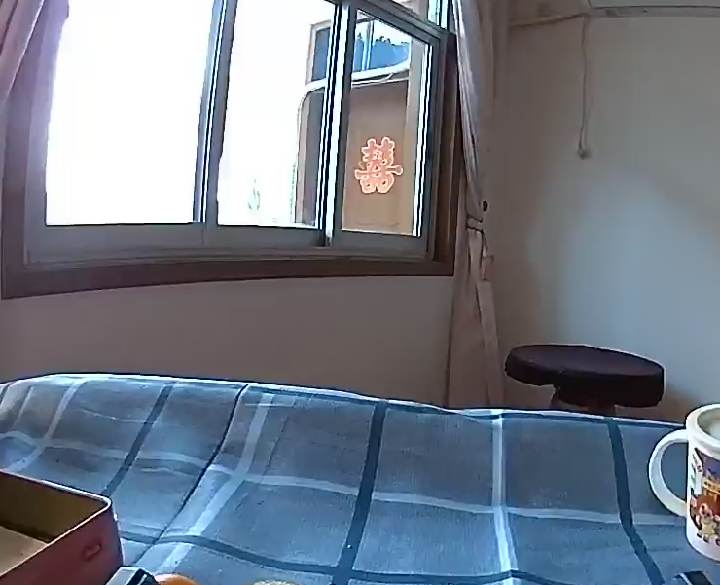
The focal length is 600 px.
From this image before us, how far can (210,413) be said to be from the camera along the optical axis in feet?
1.70

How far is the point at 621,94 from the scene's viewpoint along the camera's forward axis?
233.7 cm

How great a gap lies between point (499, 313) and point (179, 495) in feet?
7.97

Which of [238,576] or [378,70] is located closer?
[238,576]

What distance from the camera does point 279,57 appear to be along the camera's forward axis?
6.056 ft

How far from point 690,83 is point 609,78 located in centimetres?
36.5

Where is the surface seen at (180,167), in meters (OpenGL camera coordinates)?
(-0.503, 0.362, -1.612)

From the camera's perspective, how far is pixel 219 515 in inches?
15.29

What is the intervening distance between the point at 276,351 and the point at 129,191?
0.66 m

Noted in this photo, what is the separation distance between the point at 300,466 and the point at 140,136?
4.253 ft

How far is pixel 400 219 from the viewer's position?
2463mm

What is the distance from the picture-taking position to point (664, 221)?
2241 mm

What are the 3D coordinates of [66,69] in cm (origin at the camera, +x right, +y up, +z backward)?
(-72.4, 57.9, -128.8)

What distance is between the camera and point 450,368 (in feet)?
8.37

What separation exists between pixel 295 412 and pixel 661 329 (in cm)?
217.3

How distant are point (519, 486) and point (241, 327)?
4.359 ft

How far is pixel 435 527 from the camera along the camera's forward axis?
1.303 ft

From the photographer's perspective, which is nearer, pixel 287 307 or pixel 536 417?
pixel 536 417

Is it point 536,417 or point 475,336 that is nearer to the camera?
point 536,417

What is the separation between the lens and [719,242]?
2.09 meters

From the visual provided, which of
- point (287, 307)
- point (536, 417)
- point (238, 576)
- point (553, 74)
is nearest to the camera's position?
point (238, 576)

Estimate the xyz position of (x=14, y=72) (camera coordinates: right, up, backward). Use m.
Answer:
(-0.705, 0.481, -1.022)

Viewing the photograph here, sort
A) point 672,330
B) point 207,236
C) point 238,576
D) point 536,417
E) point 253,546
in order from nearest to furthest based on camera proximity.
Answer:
point 238,576 < point 253,546 < point 536,417 < point 207,236 < point 672,330
